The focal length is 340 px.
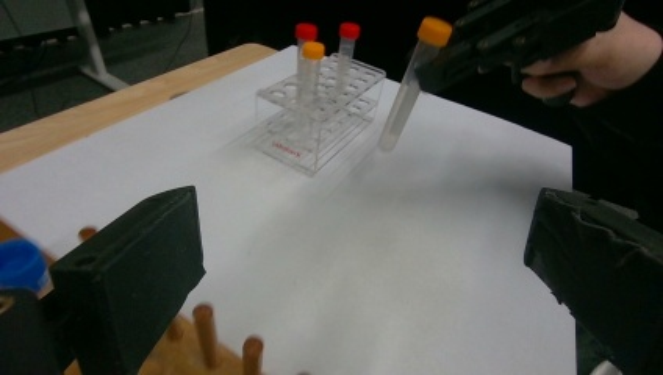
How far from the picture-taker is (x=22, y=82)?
151.0 cm

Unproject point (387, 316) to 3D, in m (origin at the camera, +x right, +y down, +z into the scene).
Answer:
(0.043, 0.099, 0.261)

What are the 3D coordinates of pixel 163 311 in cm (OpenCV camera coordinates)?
(-3.6, 2.6, 7.2)

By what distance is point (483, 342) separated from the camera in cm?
25.5

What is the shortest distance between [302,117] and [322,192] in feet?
0.259

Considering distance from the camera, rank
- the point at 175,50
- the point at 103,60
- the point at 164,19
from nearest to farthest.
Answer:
the point at 103,60, the point at 175,50, the point at 164,19

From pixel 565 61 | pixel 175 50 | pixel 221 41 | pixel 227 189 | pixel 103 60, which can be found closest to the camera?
pixel 565 61

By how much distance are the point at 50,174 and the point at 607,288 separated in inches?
16.12

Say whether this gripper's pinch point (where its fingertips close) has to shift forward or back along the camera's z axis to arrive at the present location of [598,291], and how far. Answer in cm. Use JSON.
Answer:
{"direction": "back", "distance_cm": 4.7}

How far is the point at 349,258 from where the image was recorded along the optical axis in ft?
0.974

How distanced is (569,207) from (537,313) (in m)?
0.261

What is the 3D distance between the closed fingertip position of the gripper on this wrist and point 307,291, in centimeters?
17.3

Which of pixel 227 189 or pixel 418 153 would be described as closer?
pixel 227 189

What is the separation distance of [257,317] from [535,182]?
1.205 feet

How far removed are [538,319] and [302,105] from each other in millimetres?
283

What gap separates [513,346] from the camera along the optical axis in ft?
0.841

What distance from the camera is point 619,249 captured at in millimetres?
61

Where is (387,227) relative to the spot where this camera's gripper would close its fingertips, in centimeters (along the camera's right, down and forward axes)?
(4.4, 3.0, 21.7)

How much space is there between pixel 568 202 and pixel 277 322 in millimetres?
216

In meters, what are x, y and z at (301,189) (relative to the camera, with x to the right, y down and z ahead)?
(-0.032, 0.002, 0.352)

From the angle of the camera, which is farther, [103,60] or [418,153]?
[103,60]

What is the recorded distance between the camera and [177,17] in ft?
7.731

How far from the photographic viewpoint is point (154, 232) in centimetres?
6.8

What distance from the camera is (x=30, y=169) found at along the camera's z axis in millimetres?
320

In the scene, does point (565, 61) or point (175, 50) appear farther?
point (175, 50)

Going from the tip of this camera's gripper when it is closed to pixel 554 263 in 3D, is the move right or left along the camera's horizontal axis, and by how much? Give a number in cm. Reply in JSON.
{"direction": "right", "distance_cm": 4.1}

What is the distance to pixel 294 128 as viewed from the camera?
36.7 centimetres
